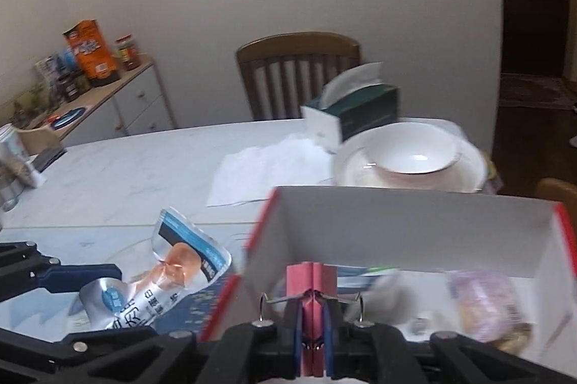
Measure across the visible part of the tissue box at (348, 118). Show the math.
Physical span ≈ 16.1 cm
Endpoints: (306, 128), (398, 107)
Apparent span = √((398 − 306)² + (128 − 107)²) = 94 px
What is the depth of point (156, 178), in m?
0.64
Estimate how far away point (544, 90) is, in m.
2.33
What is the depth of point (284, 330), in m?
0.11
